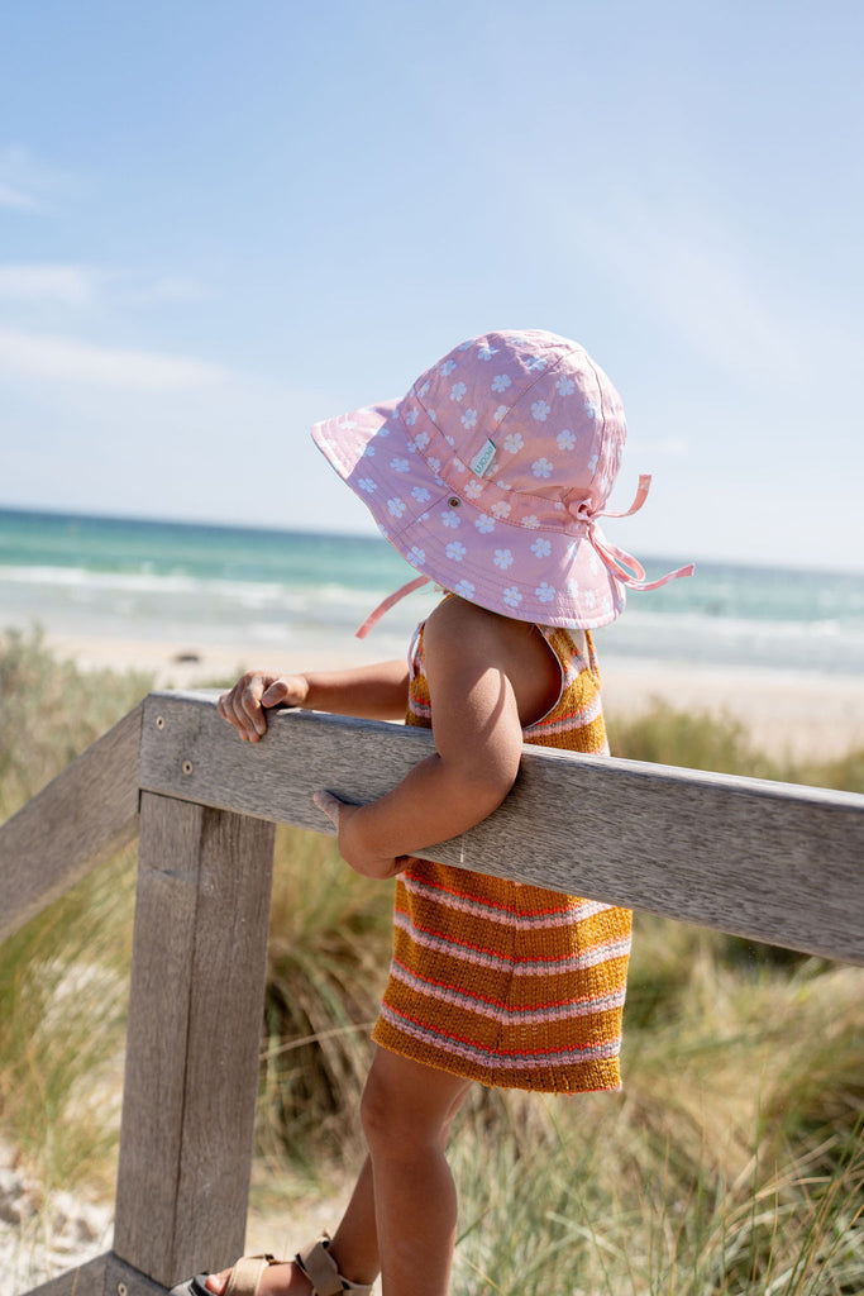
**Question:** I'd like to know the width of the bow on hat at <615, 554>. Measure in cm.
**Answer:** That'd be about 8.7 centimetres.

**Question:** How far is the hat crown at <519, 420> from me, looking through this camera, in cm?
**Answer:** Approximately 117.8 centimetres.

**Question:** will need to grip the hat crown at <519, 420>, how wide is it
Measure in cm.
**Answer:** Probably around 16.2 centimetres.

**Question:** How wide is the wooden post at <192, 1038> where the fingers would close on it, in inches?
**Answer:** I'd say 4.1 inches.

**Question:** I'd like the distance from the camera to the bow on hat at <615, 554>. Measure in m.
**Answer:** The bow on hat at <615, 554> sits about 1.272 metres away.

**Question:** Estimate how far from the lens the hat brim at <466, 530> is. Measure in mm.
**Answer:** Depth: 1179 millimetres.

